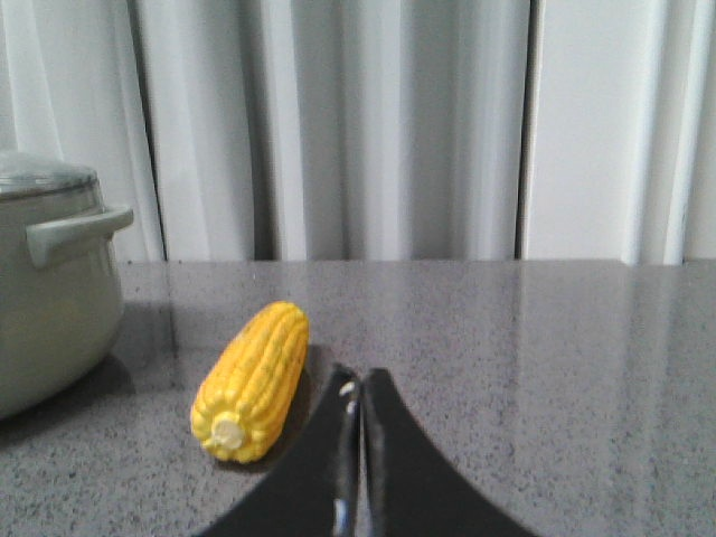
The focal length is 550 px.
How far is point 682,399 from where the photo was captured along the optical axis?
35.9cm

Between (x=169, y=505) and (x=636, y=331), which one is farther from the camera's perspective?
(x=636, y=331)

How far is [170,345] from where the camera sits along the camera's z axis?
45.9cm

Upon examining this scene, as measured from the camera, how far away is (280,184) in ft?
2.304

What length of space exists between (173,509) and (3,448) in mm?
129

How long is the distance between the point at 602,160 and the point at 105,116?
23.49 inches

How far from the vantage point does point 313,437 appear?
81mm

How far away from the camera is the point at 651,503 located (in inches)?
10.48

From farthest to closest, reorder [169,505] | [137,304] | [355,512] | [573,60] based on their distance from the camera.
[573,60] > [137,304] > [169,505] > [355,512]

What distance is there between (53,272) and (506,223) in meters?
0.509

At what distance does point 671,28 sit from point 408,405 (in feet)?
1.704

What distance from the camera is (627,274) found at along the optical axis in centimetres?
62.1

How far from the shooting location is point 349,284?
60.5cm

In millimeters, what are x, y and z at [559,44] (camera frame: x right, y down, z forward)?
(220, -237, 616)

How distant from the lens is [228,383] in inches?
11.45

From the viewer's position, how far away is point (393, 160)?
26.96 inches

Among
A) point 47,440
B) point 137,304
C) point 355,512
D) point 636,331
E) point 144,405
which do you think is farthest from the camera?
point 137,304

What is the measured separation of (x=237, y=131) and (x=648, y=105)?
482 millimetres

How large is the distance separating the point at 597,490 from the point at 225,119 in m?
0.572

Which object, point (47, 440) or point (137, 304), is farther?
point (137, 304)

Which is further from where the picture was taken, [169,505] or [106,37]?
[106,37]

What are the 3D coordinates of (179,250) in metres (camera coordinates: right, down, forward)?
(-0.243, -0.009, 0.728)

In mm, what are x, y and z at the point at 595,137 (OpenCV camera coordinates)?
(270, -139, 639)
